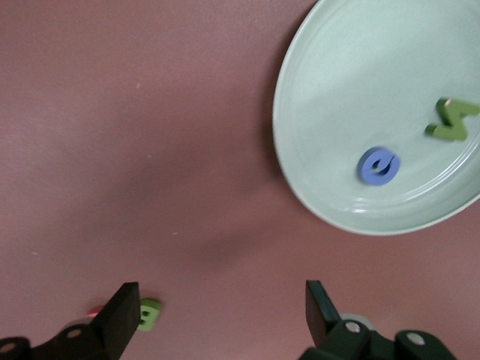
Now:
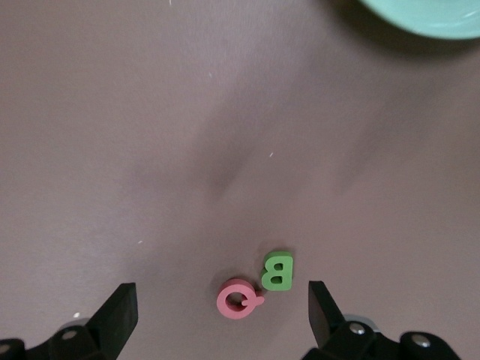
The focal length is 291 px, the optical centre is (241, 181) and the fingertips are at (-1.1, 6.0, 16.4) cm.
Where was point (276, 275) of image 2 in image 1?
[141, 318]
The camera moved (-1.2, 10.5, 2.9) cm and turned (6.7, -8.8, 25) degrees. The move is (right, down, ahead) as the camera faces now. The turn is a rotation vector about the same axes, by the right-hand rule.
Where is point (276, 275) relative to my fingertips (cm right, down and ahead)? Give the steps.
Match in image 1: (141, 318)
Lens distortion: small
Without the rotation = (141, 318) rotated by (-6.7, 8.8, -25) degrees = (259, 379)
Parallax in y = 379 - 275 = 104 px
Pixels from centre = 379 - 181 = 198 px
Depth = (focal length * move down - pixels from centre * move ahead) / parallax = (291 * 10.5 - 198 * 2.9) / 104 = (3055.5 - 574.2) / 104 = 2481.3 / 104 = 23.9 cm
Right of the camera = (x - centre x) * depth / focal length = (276 - 241) * 23.9 / 291 = 2.9 cm
Down from the camera = (y - centre y) * depth / focal length = (275 - 181) * 23.9 / 291 = 7.7 cm
From the fingertips = (right, down, depth) - fingertips = (2.9, 7.7, 23.9) - (-1.1, 6.0, 16.4) = (4.0, 1.7, 7.5) cm
Between the fingers? no
